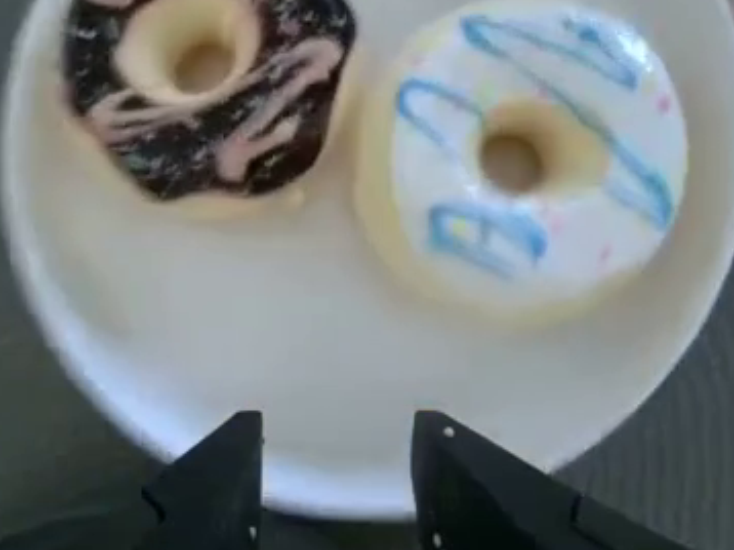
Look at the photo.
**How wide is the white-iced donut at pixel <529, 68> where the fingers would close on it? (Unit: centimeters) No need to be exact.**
8 centimetres

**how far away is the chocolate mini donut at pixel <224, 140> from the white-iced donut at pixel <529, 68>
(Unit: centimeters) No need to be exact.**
7 centimetres

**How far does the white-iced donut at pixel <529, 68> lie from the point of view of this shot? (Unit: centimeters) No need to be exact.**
15 centimetres

